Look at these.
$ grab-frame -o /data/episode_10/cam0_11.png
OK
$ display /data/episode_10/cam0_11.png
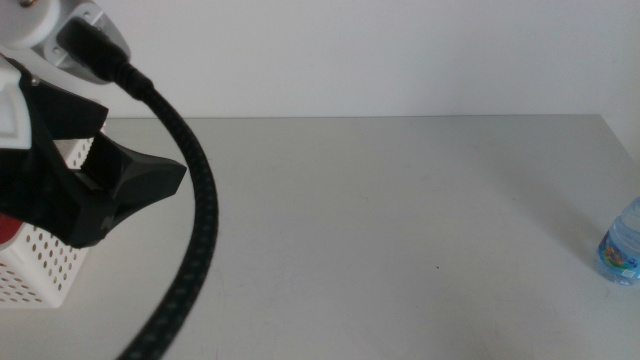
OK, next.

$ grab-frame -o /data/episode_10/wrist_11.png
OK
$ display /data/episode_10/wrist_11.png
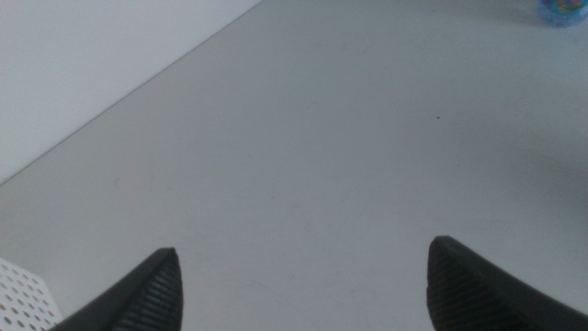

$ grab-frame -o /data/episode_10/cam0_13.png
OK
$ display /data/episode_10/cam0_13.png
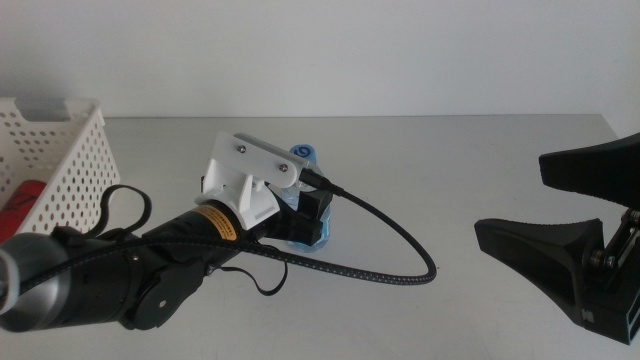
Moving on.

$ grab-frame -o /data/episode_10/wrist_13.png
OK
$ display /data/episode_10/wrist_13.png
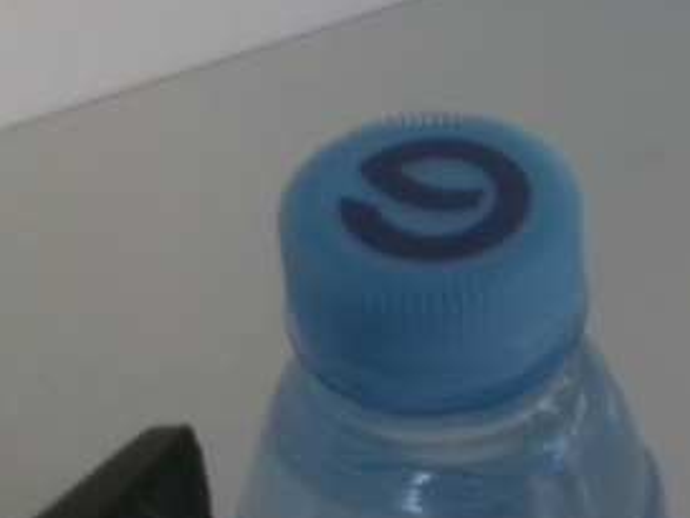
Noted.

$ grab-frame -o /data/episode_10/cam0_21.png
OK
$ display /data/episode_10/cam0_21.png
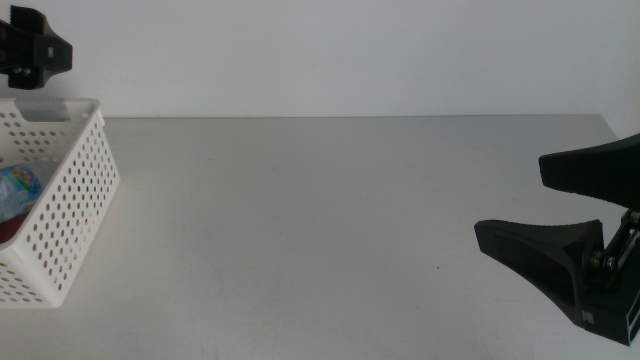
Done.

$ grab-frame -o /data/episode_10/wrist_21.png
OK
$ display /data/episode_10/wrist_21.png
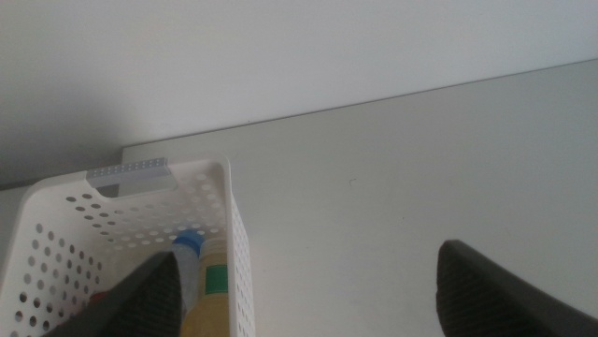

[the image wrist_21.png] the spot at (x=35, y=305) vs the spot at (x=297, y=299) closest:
the spot at (x=35, y=305)
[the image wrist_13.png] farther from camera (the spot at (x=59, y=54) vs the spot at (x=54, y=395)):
the spot at (x=59, y=54)
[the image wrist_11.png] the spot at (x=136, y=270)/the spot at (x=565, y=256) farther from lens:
the spot at (x=565, y=256)
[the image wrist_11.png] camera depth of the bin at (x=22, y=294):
0.430 meters
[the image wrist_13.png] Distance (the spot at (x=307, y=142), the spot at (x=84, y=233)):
0.082 meters
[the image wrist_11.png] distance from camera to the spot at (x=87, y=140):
0.595 meters
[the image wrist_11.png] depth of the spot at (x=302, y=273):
0.440 meters
